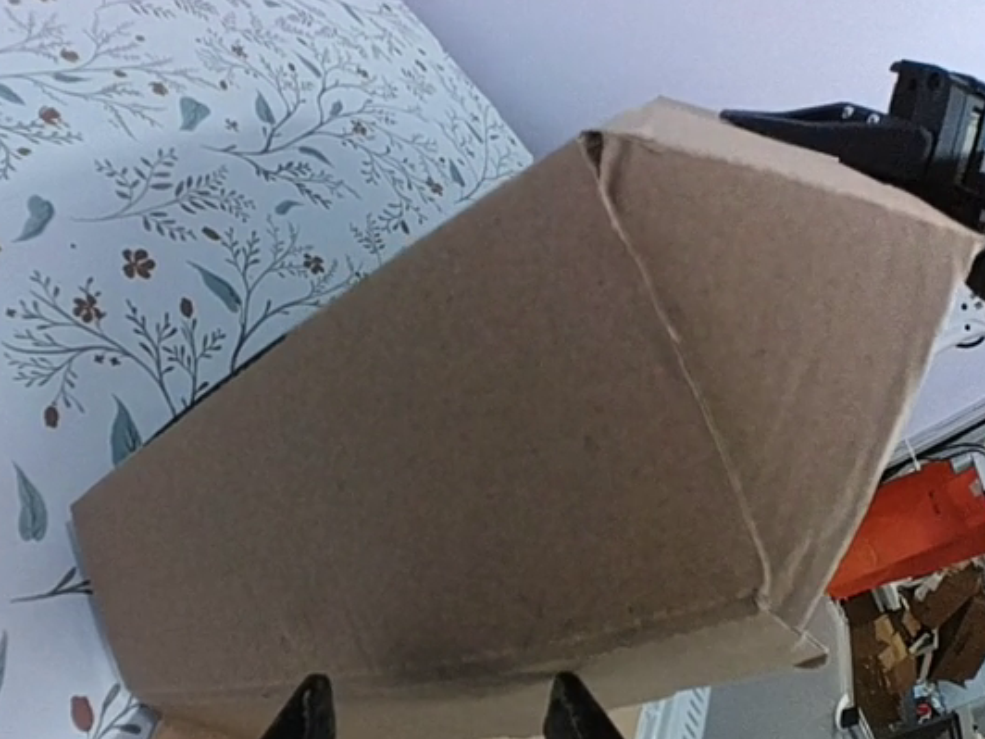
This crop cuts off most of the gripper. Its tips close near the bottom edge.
(1) How far do I shift left or right to line up with the cardboard @ (530, 458)? Tell me briefly.
Solution: It comes to 1.2 centimetres right.
(2) Which way should the end effector shift to line up with the flower-patterned table cover @ (136, 152), left or right? Tell me briefly.
Solution: The answer is left.
(3) Based on the hand-eye camera, up or down to aim at the flower-patterned table cover @ (136, 152)? Tell me briefly.
Solution: In the picture, up.
